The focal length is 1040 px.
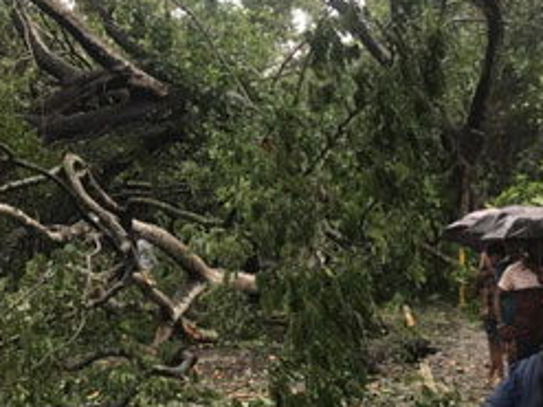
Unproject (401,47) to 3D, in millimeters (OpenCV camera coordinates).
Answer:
(661, -809, 5505)

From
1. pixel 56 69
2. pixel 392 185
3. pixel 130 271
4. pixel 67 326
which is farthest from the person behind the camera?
pixel 56 69

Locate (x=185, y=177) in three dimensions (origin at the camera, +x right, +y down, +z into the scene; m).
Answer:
(-0.96, -0.29, 11.64)

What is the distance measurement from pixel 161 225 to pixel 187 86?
5.52 ft

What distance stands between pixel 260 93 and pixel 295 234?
11.5 ft

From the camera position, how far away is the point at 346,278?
5.41m

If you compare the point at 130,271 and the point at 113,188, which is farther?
the point at 113,188

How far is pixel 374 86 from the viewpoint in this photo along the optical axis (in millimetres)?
5391

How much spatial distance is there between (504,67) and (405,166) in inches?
431

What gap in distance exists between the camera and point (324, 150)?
554 centimetres

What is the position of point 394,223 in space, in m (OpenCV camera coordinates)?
(0.62, 0.10, 5.54)

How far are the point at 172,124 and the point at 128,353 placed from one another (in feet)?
16.7

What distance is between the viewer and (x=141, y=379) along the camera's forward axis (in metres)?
7.72

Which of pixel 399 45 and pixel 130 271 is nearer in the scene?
pixel 399 45

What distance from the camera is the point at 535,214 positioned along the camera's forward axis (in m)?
7.51

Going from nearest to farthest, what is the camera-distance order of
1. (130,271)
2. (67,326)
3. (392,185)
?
(392,185) < (67,326) < (130,271)

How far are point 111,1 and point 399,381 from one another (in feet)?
18.8

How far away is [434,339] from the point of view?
13.5 metres

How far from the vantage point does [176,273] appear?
10.4 metres

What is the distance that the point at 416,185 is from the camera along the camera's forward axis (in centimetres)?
550

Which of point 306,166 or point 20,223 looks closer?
point 306,166

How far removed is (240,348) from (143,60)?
3.54 m

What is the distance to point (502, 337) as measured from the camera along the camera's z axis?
7.57m
